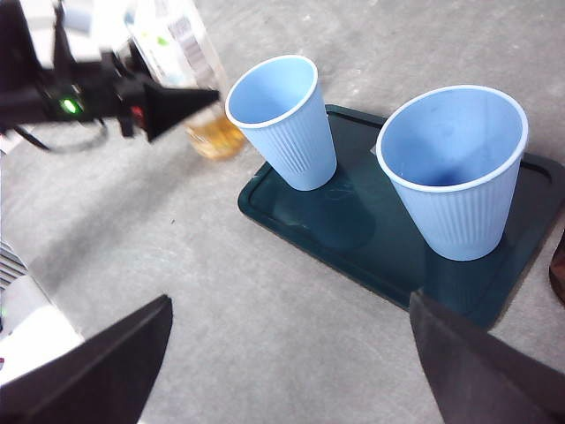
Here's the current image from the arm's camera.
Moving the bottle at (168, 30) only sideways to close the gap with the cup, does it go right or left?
right
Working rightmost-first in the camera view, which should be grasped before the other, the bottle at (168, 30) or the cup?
the cup
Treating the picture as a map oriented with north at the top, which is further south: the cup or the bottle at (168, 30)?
the cup
